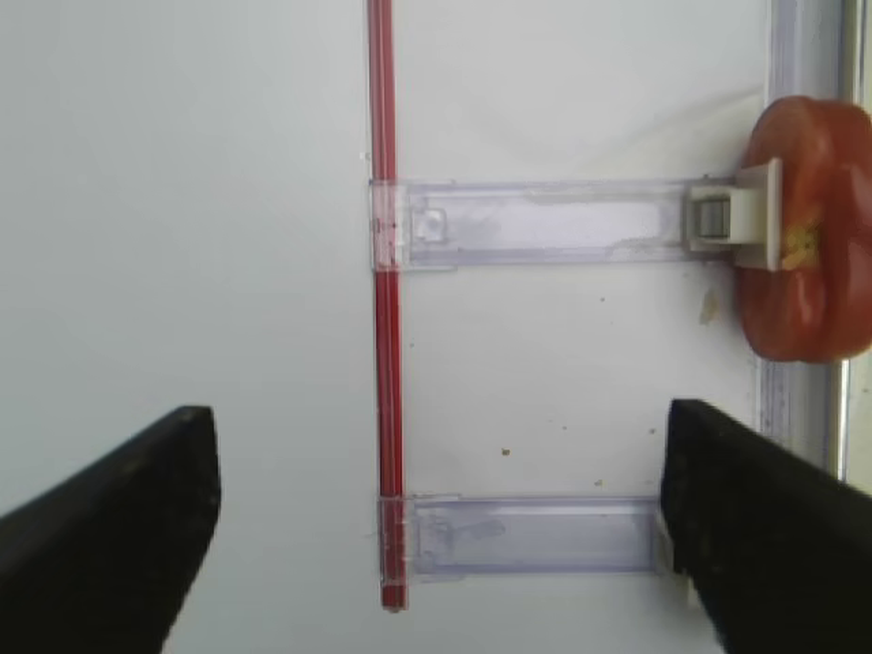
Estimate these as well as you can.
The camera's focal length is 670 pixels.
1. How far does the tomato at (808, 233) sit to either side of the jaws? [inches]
4.9 in right
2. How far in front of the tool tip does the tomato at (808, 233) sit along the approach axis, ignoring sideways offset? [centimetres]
roughly 11.5 cm
